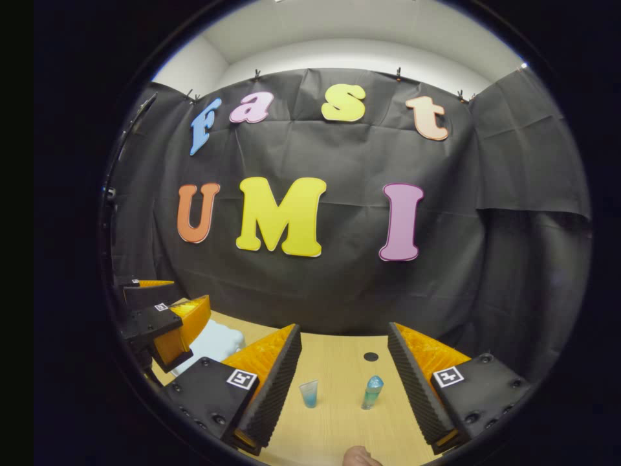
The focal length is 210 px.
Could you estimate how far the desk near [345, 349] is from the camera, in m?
Roughly 0.648 m.
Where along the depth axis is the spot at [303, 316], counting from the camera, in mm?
That's 772 mm.
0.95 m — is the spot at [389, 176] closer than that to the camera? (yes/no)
yes
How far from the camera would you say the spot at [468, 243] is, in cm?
66.9 cm or so.
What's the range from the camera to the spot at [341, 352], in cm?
63.4 cm.
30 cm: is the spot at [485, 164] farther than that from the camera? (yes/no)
yes
